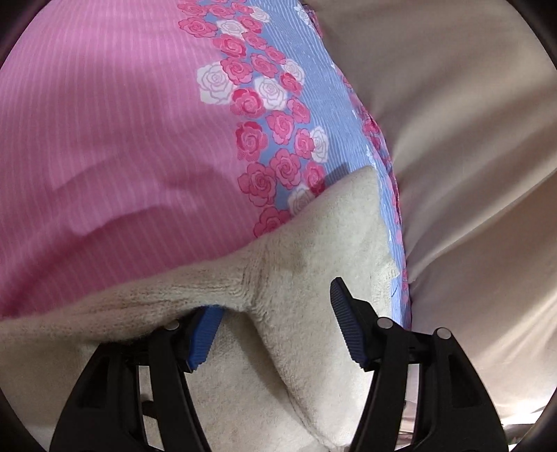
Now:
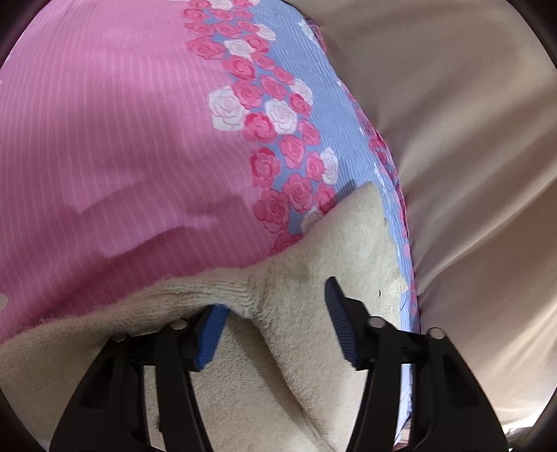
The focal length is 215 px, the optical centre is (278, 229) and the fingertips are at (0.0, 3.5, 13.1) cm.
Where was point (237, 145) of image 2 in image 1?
[224, 118]
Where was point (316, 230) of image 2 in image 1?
[311, 214]
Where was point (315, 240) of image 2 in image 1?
[310, 226]
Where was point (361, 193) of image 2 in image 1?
[358, 179]
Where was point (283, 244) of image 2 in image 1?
[268, 219]
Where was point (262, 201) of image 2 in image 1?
[247, 174]
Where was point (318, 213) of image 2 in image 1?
[306, 190]
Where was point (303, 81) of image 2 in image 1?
[295, 61]
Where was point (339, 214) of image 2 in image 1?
[336, 200]
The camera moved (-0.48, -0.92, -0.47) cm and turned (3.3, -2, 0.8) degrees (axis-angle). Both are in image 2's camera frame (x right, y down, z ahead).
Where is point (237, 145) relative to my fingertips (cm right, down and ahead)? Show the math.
In image 1: (224, 118)
Lens distortion: too large to triangulate
Depth by eye: about 13.7 cm
Right of the camera: about -2.8 cm
Down from the camera: about -5.7 cm
From the fingertips = (right, down, depth) - fingertips = (-2.8, -5.7, 13.7) - (0.0, 3.5, 13.1) = (-2.8, -9.2, 0.6) cm
Between the fingers? no
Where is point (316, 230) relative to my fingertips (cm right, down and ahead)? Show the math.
In image 1: (311, 214)
Lens distortion: small
Without the rotation = (311, 214) rotated by (-3.3, 2, -0.8) degrees = (319, 226)
Parallax in y = 226 - 230 = -4 px, too small to triangulate
Depth by eye: about 16.8 cm
Right of the camera = (x - centre x) * depth / focal length = (316 - 278) * 16.8 / 215 = 3.0 cm
Down from the camera = (y - centre y) * depth / focal length = (230 - 229) * 16.8 / 215 = 0.1 cm
From the fingertips = (right, down, depth) - fingertips = (3.0, 0.1, 16.8) - (0.0, 3.5, 13.1) = (3.0, -3.4, 3.7) cm
Between the fingers? no
